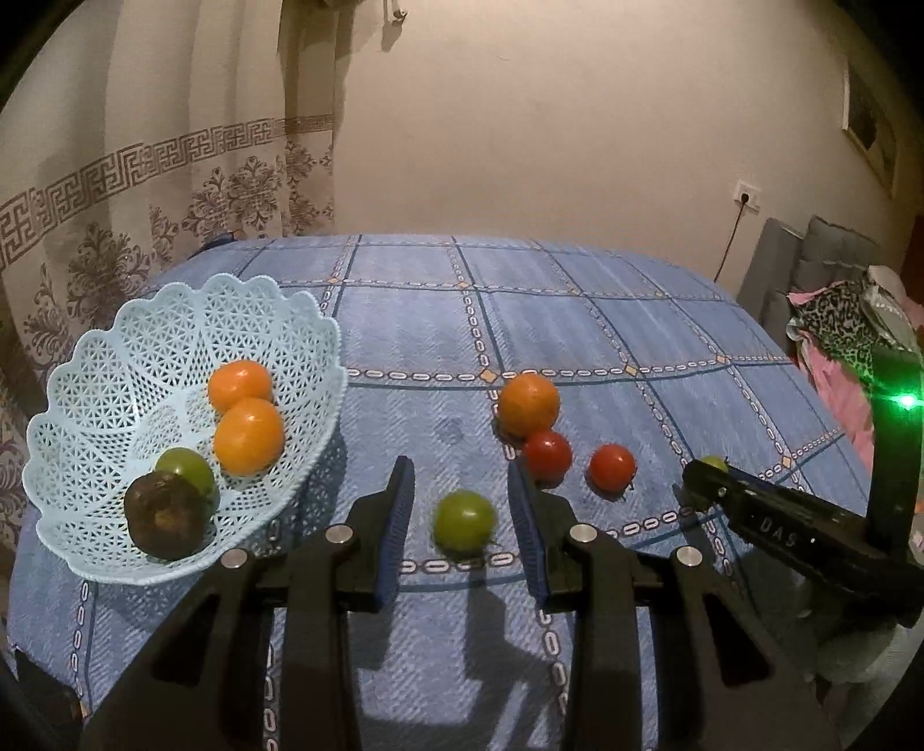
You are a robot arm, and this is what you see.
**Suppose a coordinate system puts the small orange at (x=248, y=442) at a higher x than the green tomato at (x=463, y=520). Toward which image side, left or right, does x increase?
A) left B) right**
A

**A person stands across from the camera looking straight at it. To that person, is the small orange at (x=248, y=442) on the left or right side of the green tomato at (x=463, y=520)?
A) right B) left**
A

